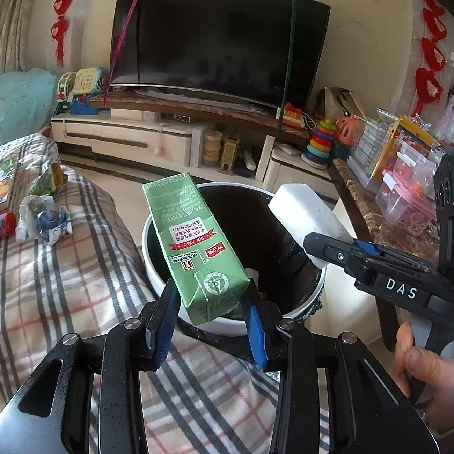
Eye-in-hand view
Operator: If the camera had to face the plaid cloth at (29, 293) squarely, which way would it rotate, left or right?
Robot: left
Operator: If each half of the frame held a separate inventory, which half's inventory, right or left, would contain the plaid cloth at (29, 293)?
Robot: left
